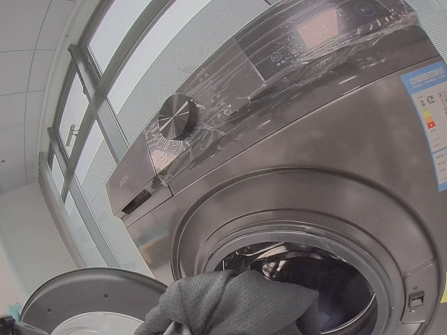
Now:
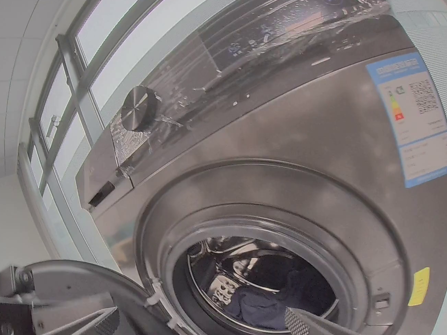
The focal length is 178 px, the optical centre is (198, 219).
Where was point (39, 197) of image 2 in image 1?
[62, 204]
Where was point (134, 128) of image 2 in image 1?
[174, 137]
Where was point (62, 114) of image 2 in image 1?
[80, 122]
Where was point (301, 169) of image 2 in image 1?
[344, 176]
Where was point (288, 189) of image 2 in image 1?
[332, 195]
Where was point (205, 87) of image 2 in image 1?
[250, 96]
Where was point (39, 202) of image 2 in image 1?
[61, 209]
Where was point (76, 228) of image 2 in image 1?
[98, 233]
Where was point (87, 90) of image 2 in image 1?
[103, 98]
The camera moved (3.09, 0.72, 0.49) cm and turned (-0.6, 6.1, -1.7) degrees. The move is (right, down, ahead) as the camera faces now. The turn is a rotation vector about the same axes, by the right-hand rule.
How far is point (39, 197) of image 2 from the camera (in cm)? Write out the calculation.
Match in image 1: (62, 204)
Lens distortion: too large to triangulate
Depth by eye: about 258.3 cm
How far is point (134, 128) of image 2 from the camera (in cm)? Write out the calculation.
Match in image 1: (174, 137)
Lens distortion: too large to triangulate
Depth by eye: about 19.9 cm
